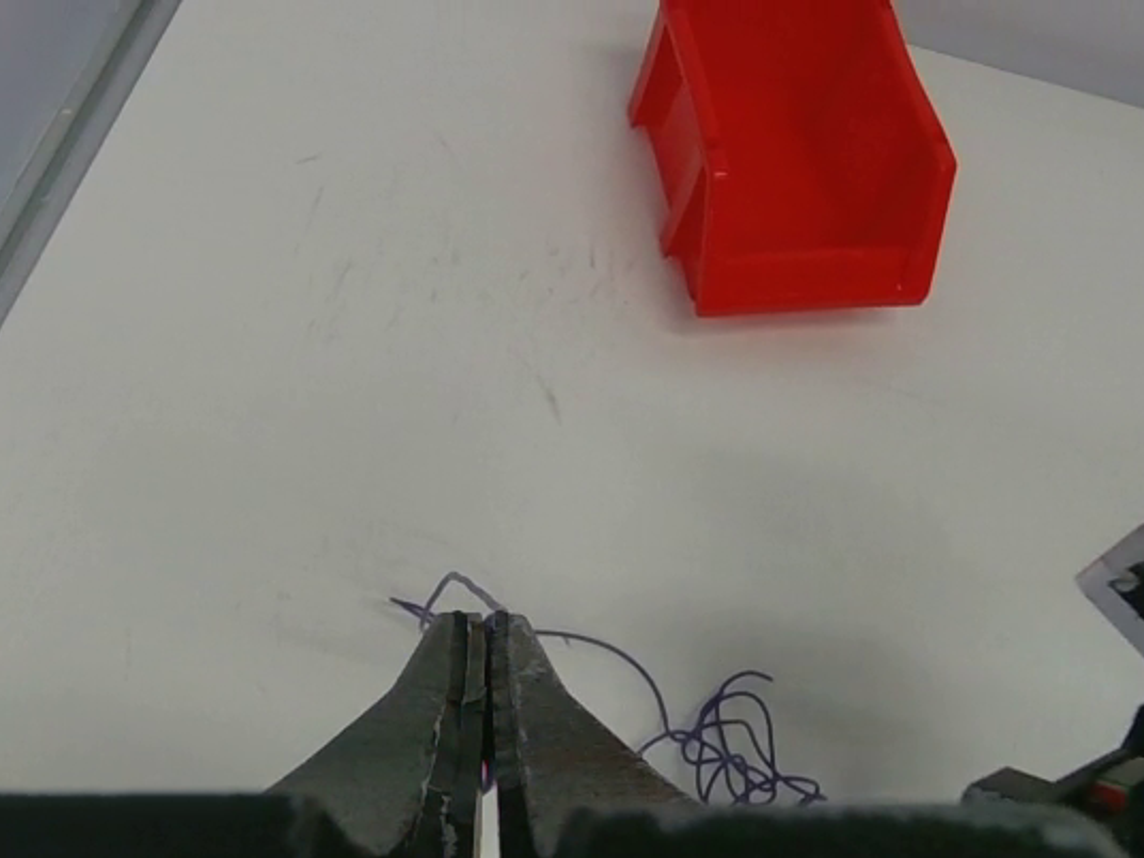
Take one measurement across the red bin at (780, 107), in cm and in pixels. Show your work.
Real size ≈ 13.9 cm
Edge pixels: (656, 159), (946, 144)
Apparent size = √((946 - 656)² + (159 - 144)²) = 290 px
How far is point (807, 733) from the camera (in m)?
0.39
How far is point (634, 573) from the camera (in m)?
0.41
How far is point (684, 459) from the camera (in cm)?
43.9
